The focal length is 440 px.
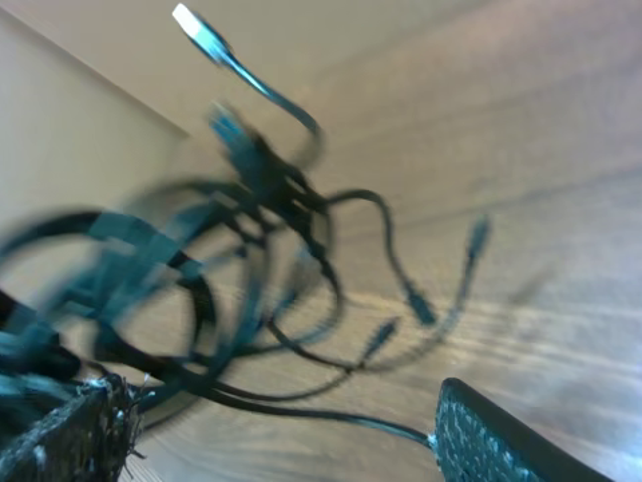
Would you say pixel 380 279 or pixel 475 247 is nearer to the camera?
pixel 475 247

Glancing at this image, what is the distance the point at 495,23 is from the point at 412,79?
4.20 inches

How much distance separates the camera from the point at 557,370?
0.317 m

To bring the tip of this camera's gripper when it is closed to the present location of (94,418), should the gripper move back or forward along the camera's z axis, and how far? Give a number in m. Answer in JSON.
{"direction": "back", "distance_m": 0.023}

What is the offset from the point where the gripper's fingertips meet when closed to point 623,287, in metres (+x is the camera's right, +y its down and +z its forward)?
(0.213, -0.003, 0.216)

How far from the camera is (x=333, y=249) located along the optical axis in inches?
20.83

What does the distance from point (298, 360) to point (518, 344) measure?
9.36 inches

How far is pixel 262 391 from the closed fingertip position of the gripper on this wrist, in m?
0.447

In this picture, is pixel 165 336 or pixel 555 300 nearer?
pixel 555 300

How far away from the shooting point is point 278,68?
74.6 cm

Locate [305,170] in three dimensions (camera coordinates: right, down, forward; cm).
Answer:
(-2.3, -10.3, 63.9)

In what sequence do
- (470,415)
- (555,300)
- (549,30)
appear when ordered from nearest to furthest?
(470,415) → (555,300) → (549,30)

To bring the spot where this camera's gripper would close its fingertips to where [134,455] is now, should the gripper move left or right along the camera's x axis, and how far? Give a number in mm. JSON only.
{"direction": "left", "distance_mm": 283}

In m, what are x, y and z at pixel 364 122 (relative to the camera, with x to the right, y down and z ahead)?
(0.057, -0.159, 0.588)

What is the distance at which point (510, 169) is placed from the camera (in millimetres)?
409

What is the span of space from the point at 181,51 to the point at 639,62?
685 millimetres

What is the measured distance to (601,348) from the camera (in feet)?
1.000

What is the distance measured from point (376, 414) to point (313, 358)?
0.104 metres

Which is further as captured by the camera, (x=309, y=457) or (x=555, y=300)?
(x=309, y=457)

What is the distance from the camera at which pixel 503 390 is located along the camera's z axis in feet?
1.102

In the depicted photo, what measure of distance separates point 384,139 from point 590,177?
0.244 metres

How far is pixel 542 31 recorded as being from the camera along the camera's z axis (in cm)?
44.6

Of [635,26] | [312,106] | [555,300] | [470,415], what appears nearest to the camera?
[470,415]

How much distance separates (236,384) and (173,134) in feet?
2.474

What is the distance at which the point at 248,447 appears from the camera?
19.40 inches

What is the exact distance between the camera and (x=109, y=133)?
0.983 m

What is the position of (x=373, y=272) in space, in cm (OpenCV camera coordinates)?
(5.6, 3.3, 47.0)
